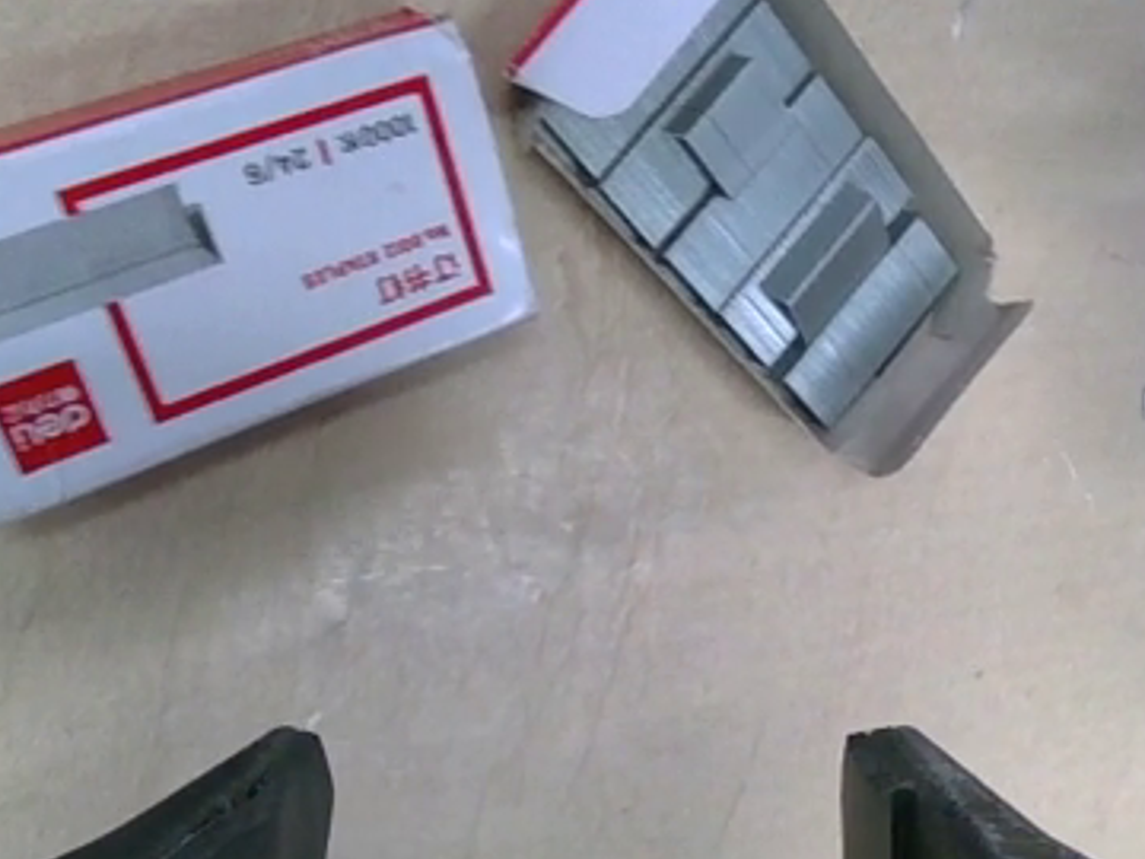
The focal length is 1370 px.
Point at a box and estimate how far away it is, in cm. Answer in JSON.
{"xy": [189, 252], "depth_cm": 14.9}
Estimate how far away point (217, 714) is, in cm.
18.3
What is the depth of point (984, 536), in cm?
24.4
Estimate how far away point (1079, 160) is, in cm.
22.9
